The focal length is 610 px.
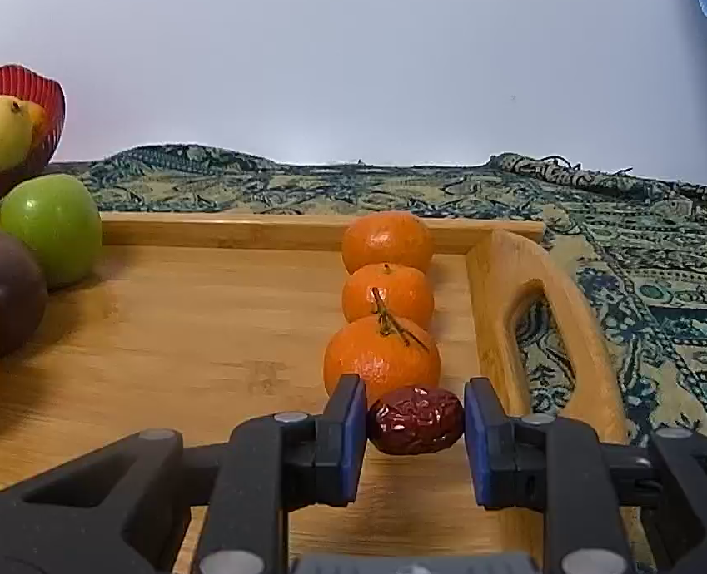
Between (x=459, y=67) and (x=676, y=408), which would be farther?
(x=459, y=67)

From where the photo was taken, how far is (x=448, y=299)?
0.288m

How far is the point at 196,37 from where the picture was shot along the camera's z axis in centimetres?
66.3

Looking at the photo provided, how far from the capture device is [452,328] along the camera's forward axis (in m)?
0.265

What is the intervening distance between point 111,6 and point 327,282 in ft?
1.838

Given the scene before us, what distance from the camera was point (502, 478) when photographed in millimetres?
98

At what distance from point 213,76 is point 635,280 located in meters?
0.538

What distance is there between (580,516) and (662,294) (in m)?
0.281

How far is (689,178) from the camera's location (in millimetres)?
663

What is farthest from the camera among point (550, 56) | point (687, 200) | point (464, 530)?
point (550, 56)

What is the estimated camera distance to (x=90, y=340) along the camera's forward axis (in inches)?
10.22

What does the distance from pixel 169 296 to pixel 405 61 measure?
1.505ft

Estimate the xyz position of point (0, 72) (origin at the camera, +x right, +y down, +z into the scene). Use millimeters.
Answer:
(-407, -231, 595)

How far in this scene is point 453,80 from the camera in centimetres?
65.3

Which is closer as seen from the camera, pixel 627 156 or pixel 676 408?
pixel 676 408

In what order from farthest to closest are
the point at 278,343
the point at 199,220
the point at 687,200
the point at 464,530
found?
the point at 687,200 → the point at 199,220 → the point at 278,343 → the point at 464,530

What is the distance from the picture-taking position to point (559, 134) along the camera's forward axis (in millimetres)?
663

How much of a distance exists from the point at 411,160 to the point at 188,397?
519mm

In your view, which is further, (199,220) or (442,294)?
(199,220)

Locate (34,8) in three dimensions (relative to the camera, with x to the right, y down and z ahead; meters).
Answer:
(-0.419, -0.344, 0.665)

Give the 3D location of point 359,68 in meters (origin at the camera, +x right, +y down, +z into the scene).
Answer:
(0.004, -0.241, 0.659)

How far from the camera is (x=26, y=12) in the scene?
667mm

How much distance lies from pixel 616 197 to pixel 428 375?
0.381m
